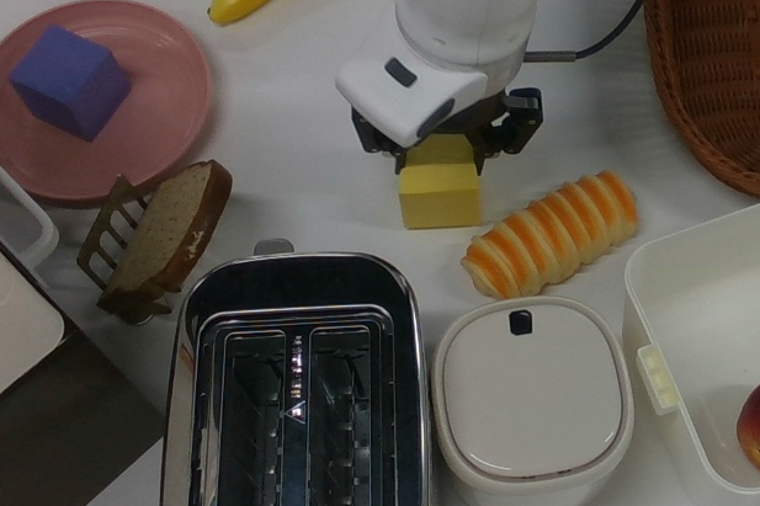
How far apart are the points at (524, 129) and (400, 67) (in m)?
0.17
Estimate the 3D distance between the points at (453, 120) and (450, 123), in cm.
0.6
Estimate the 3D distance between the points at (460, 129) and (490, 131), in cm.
9.5
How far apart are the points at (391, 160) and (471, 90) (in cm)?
19.8
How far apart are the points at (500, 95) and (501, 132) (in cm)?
10.5
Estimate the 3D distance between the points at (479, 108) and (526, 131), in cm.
8.6
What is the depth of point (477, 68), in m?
0.67
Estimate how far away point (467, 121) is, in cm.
74.9
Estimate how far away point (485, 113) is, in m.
0.75
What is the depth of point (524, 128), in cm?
81.7
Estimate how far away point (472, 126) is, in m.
0.76
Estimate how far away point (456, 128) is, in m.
0.76
